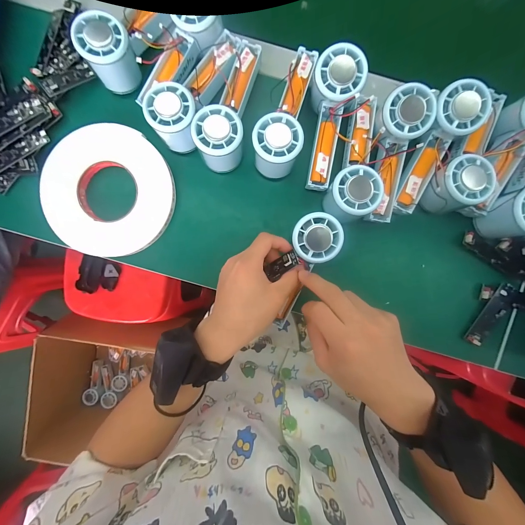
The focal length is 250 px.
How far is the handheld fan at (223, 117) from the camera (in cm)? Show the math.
Edge pixels: (243, 41), (218, 173)
Real size ~ 16.4 cm
Apparent size = sqrt((243 - 218)**2 + (173 - 41)**2) = 134 px
Distance from the camera = focal length * real size / apparent size = 250 * 16.4 / 134 = 30.6 cm
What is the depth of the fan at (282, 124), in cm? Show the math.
Edge pixels: (318, 52), (260, 173)
Real size ~ 16.6 cm
Apparent size = sqrt((318 - 260)**2 + (173 - 52)**2) = 134 px
Distance from the camera = focal length * real size / apparent size = 250 * 16.6 / 134 = 31.0 cm
